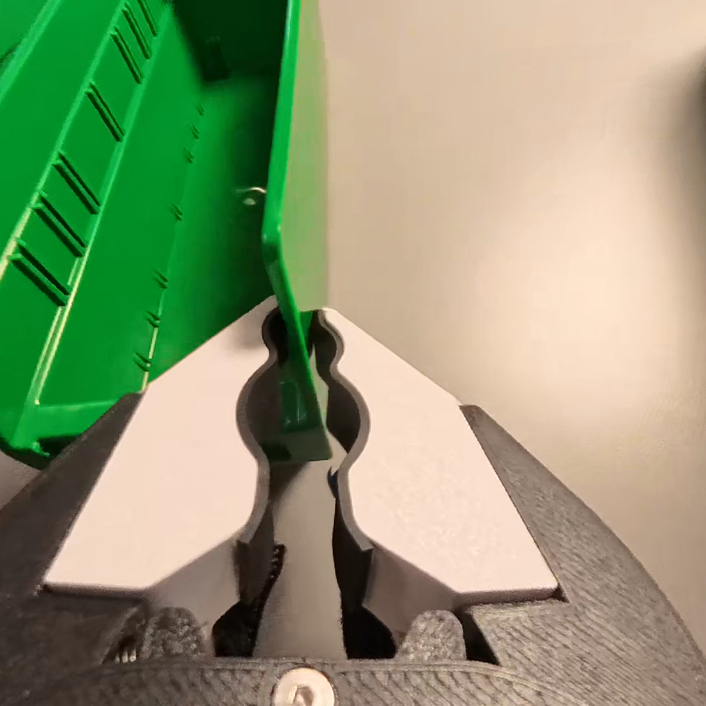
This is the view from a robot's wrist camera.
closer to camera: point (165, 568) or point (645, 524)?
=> point (165, 568)
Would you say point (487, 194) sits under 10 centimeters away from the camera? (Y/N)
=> N
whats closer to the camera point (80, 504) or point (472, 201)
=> point (80, 504)
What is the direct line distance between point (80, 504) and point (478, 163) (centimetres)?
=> 23.4
